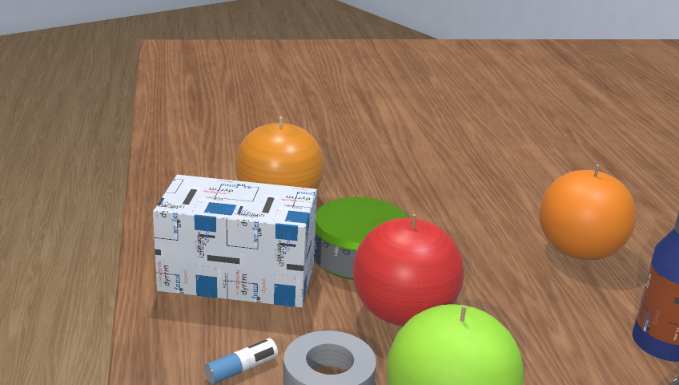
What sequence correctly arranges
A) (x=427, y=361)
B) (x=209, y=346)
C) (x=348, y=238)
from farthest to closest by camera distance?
(x=348, y=238), (x=209, y=346), (x=427, y=361)

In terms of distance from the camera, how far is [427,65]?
1154 mm

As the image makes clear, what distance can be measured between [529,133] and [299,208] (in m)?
0.420

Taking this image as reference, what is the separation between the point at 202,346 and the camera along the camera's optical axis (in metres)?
0.598

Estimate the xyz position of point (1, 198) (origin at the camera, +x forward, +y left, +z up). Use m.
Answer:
(2.448, 0.973, -0.017)

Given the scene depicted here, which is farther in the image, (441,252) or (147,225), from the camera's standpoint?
(147,225)

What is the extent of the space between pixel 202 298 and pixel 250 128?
1.063 ft

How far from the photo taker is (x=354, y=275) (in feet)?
2.035

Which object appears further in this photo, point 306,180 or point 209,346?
point 306,180

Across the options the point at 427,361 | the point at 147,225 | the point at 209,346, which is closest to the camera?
the point at 427,361

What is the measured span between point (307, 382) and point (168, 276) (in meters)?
0.161

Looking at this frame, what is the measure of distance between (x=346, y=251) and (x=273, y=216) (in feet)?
0.249

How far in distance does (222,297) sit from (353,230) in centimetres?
11.7

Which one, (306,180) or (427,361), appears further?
(306,180)

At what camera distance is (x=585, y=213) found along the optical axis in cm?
68.7

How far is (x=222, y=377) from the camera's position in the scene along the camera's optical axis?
0.559 meters

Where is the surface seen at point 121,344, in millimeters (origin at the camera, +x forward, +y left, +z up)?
(594, 152, -106)

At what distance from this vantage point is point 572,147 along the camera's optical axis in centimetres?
93.6

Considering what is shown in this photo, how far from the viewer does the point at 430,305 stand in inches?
23.44

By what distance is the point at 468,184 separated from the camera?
33.18 inches

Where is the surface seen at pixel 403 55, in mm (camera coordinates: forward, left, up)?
(1185, -90, 190)

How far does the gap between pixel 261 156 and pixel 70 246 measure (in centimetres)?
164.6

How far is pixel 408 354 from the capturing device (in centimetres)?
50.4
